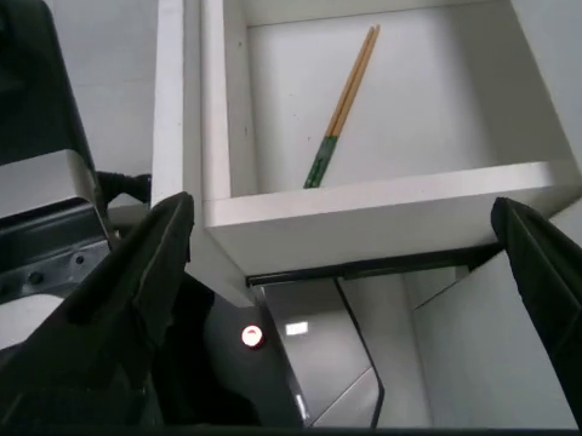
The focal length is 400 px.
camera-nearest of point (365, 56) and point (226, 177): point (226, 177)
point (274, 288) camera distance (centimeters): 50.4
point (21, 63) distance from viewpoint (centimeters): 38.0
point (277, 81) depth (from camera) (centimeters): 45.4
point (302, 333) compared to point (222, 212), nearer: point (222, 212)
